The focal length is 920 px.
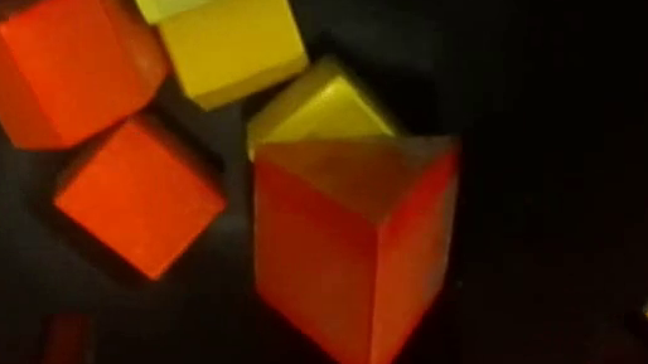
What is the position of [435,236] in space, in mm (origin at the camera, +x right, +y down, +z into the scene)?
(24, 12, 207)

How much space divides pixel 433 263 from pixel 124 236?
0.072 meters

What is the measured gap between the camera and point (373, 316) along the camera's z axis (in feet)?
0.617

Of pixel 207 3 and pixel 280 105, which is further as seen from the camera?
pixel 280 105

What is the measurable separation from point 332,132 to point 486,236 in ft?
0.150

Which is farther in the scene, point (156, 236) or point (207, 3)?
point (156, 236)

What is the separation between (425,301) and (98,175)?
0.079 meters

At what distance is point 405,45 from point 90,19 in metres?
0.079

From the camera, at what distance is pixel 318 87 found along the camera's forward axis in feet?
0.692

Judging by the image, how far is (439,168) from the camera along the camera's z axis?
7.95 inches

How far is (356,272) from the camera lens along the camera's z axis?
0.188m

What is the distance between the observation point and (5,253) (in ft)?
0.699

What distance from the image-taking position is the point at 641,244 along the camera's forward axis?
198 millimetres

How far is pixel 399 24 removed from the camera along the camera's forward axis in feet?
0.738

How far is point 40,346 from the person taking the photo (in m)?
0.136

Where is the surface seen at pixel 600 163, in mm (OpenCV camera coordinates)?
(58, -3, 208)

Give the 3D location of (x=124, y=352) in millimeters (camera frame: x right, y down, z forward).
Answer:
(-51, 43, 229)

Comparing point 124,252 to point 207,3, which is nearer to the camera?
point 207,3

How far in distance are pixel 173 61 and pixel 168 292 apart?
70mm

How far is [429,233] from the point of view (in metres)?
0.203

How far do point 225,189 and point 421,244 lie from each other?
0.060m
